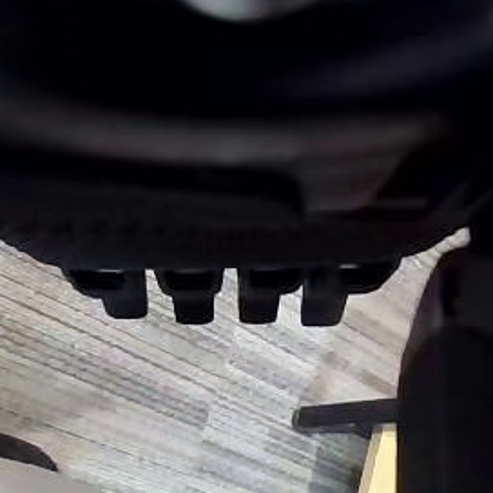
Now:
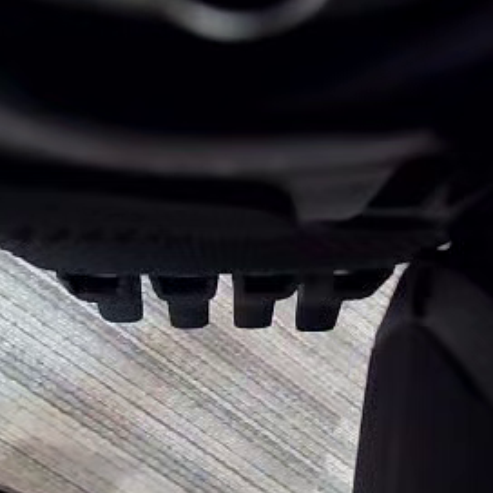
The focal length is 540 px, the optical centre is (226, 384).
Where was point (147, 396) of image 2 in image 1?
[37, 294]
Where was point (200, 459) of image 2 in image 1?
[106, 353]
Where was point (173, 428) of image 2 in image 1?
[72, 325]
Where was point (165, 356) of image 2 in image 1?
hidden
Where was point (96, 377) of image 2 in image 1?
out of view
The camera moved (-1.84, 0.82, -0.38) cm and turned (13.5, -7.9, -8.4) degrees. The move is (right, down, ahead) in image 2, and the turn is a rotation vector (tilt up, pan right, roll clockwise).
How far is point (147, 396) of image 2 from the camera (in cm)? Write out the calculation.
Same point in image 1: (37, 294)
Lens distortion: small
Corrected for the turn = (37, 294) rotated by (-13.5, 7.9, 8.4) degrees = (125, 403)
Parallax in x = 125 − 147 = -22 px
Pixels from centre = 125 − 226 = -101 px
Depth = (focal length × move right − pixels from centre × move ahead) / parallax = (540 × (-1.84) − (-101) × (-0.38)) / (-22) = (-993.6 − 38.38) / (-22) = -1031.98 / (-22) = 46.9 cm
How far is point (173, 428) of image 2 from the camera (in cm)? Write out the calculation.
Same point in image 1: (72, 325)
Lens distortion: small
Corrected for the turn = (72, 325) rotated by (-13.5, 7.9, 8.4) degrees = (151, 437)
Parallax in x = 151 − 173 = -22 px
Pixels from centre = 151 − 226 = -75 px
Depth = (focal length × move right − pixels from centre × move ahead) / parallax = (540 × (-1.84) − (-75) × (-0.38)) / (-22) = (-993.6 − 28.5) / (-22) = -1022.1 / (-22) = 46.5 cm
